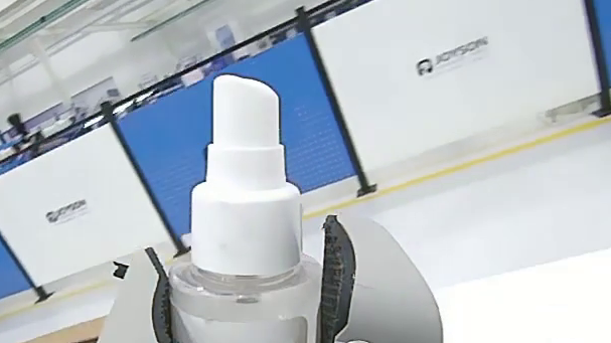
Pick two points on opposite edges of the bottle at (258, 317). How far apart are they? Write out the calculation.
Physical span ≈ 3.2 cm
Edges: (172, 316), (316, 319)
Span in the image = √((316 - 172)² + (319 - 316)²) = 144 px
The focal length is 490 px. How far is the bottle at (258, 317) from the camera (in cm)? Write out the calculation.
Depth = focal length × physical span / span in the image = 490 × 3.2 / 144 = 10.9 cm
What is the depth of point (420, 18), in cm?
263.8
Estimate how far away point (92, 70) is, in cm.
536.5
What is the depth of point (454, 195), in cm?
252.8
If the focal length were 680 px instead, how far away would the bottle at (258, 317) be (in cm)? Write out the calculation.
Depth = focal length × physical span / span in the image = 680 × 3.2 / 144 = 15.1 cm
